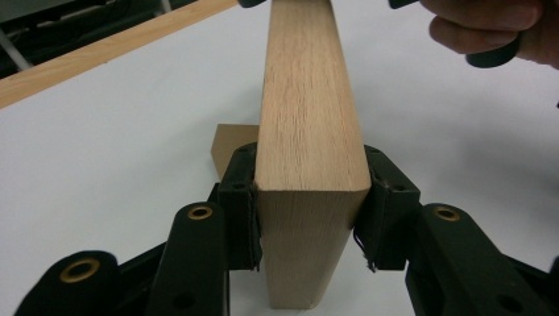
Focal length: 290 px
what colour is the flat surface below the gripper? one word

White

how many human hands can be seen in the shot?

One hand is partly visible, at the top right.

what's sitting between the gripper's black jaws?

A light wooden block is between the jaws.

Length of the straight line joining the light wooden block at pixel [310, 132] and the spot at pixel [398, 40], in meters? A rough figure will do. Digits only.

0.33

At what distance from the camera does the spot at pixel [514, 16] appear, in meters? A rough figure will do. Digits only.

0.14

What's the distance to the spot at pixel [404, 236] from the camera position, in meters? A rough figure will do. Digits only.

0.07

How far off is the light wooden block at pixel [310, 132] from whoever took this picture, in meters? A rough figure will do. Digits only.

0.07

